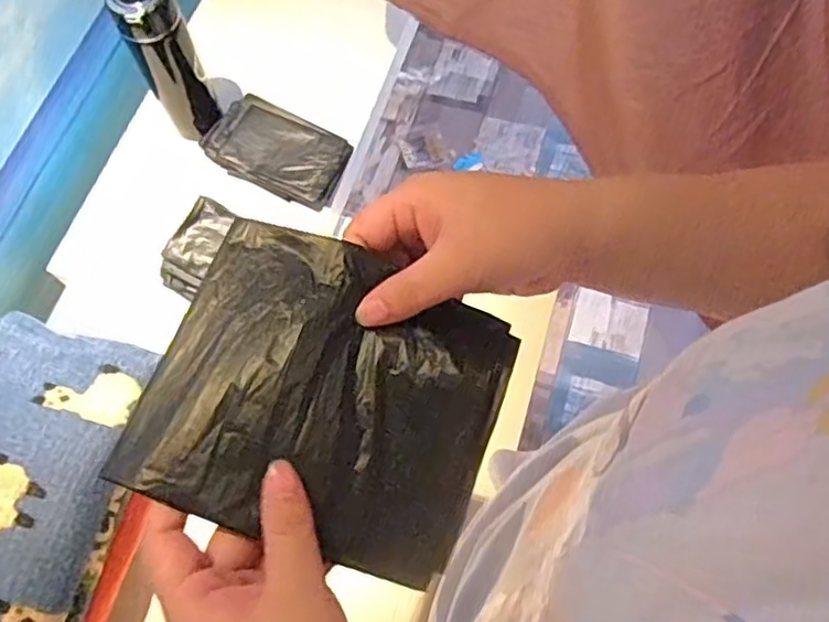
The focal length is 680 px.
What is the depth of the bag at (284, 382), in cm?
33.6
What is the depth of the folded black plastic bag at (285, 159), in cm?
87.3
